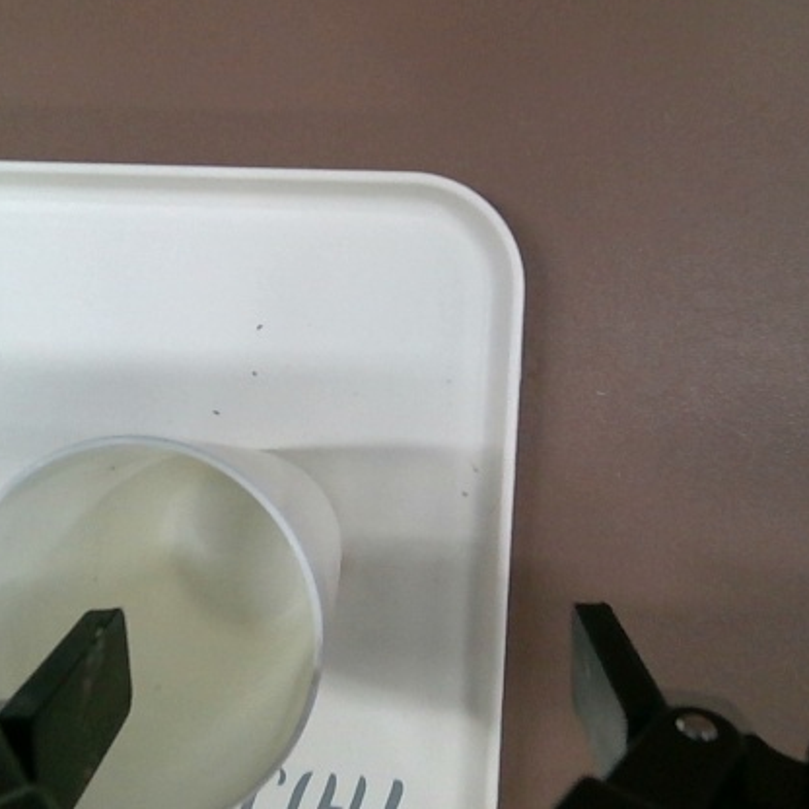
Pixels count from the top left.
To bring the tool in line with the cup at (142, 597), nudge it left.
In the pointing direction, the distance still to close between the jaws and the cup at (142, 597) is 5.2 centimeters.
